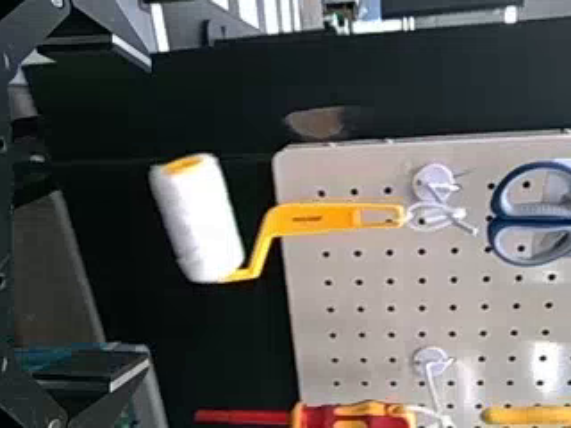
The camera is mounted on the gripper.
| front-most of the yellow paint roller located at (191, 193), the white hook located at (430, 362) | The yellow paint roller. |
